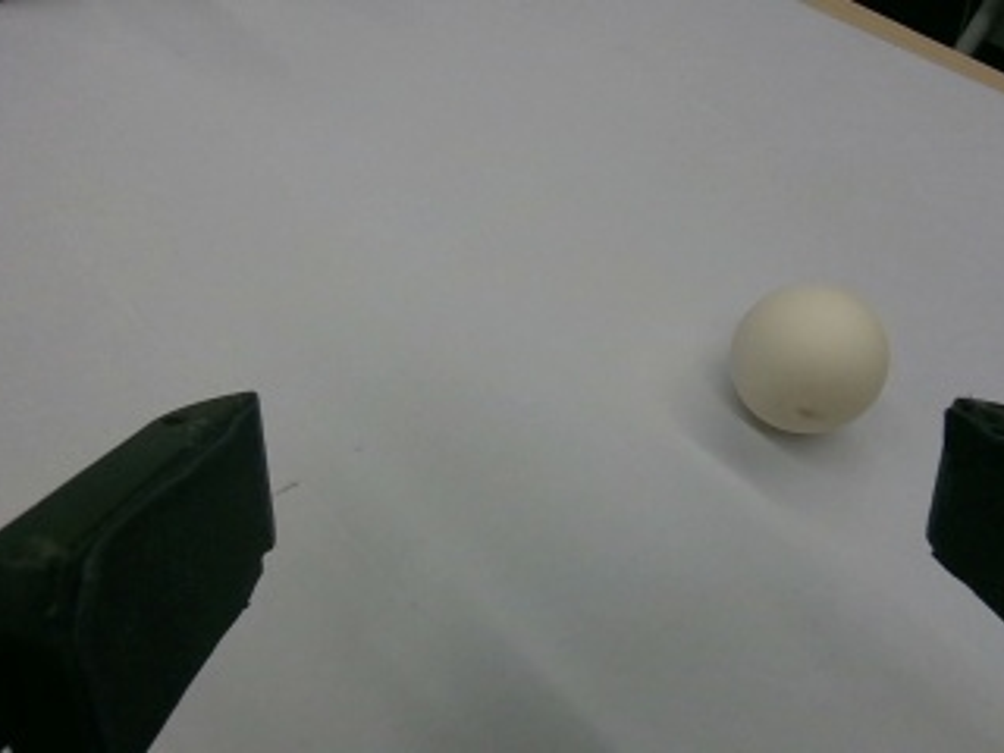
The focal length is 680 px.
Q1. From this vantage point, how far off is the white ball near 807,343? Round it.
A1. Around 7 in.

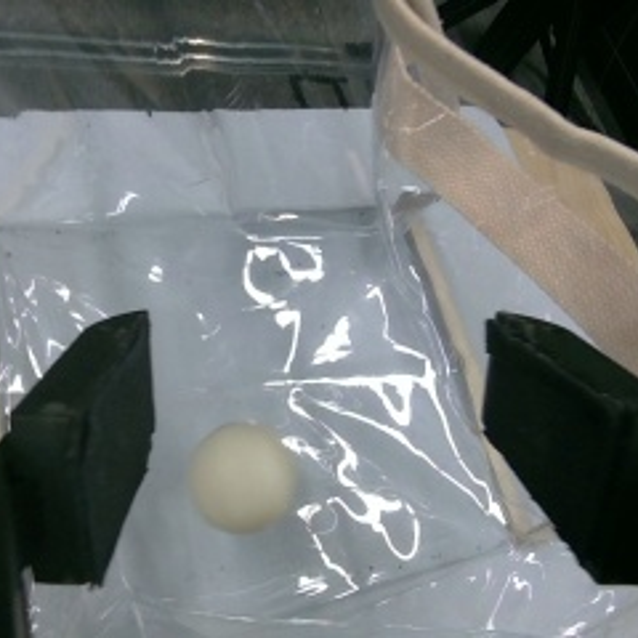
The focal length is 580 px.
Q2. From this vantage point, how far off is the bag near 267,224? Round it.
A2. Around 13 in.

